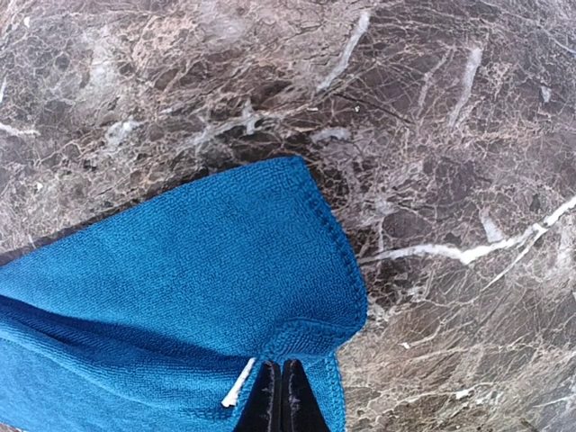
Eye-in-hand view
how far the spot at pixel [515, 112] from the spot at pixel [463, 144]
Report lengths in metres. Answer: around 0.036 metres
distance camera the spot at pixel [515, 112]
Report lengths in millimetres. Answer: around 107 millimetres
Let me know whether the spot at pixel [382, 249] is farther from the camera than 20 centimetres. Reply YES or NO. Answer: NO
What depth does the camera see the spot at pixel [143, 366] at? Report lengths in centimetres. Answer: around 11.2 centimetres
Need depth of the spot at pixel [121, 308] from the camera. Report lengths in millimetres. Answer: around 122 millimetres
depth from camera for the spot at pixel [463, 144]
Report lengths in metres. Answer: around 0.111 metres
